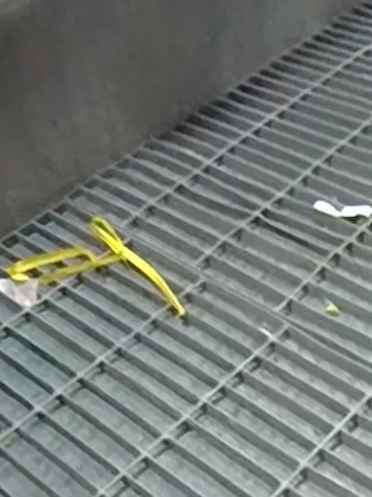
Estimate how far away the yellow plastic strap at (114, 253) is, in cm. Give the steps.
Endpoints: (6, 271), (186, 310)
True span: about 32.9 cm
Span in the image = sqrt((186 - 6)^2 + (310 - 271)^2) = 184 px
Focal length: about 790 px
Depth = focal length * true span / span in the image = 790 * 32.9 / 184 = 141.3 cm
